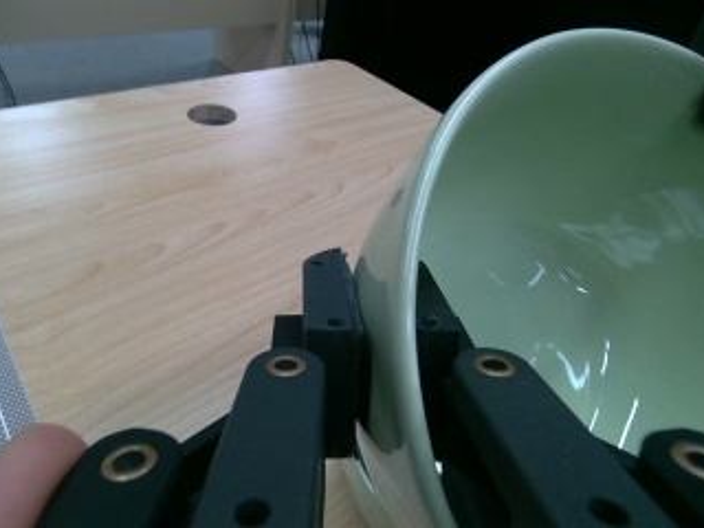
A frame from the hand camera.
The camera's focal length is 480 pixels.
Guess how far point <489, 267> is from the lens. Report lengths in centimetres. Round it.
Approximately 18 cm
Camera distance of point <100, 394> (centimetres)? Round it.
Approximately 23 cm
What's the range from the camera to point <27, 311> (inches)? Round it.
Approximately 10 in
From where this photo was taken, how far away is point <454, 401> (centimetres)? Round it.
Approximately 7 cm
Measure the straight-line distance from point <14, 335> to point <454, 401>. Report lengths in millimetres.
Approximately 269 mm
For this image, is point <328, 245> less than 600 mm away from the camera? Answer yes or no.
Yes
